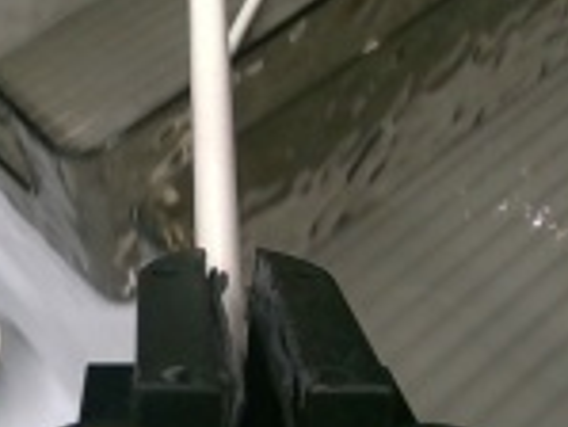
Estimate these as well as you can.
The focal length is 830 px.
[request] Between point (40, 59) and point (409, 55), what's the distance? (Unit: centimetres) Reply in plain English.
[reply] The real-world distance between point (40, 59) and point (409, 55) is approximately 18.1 centimeters.
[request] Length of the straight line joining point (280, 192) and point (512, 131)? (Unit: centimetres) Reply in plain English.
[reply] The distance of point (280, 192) from point (512, 131) is about 11.5 centimeters.
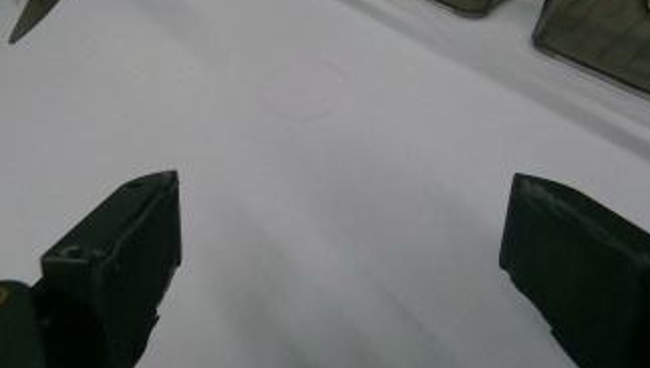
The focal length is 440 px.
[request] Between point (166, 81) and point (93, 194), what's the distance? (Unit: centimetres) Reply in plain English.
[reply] The real-world distance between point (166, 81) and point (93, 194) is approximately 6.6 centimeters.
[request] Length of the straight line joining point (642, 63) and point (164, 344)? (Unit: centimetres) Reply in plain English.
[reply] The distance of point (642, 63) from point (164, 344) is about 19.9 centimeters.
